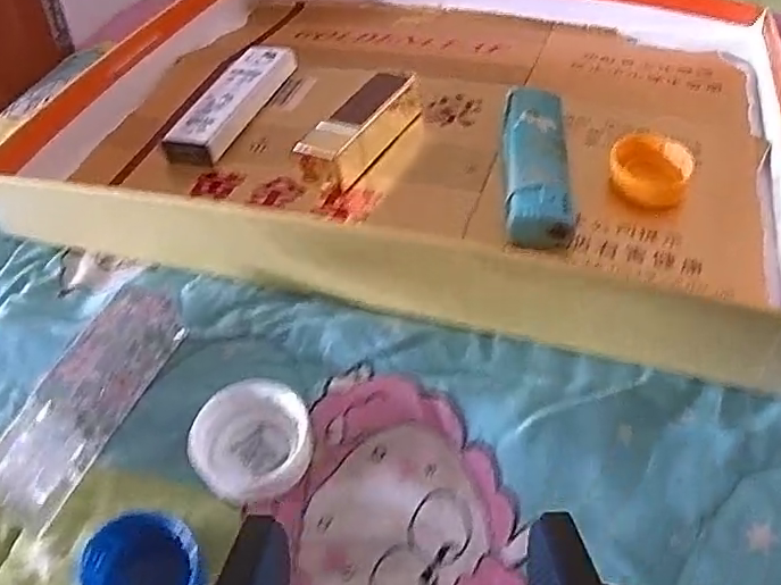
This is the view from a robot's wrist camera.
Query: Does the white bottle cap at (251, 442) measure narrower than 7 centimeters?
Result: Yes
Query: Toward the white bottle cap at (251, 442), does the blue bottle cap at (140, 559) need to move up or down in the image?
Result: up
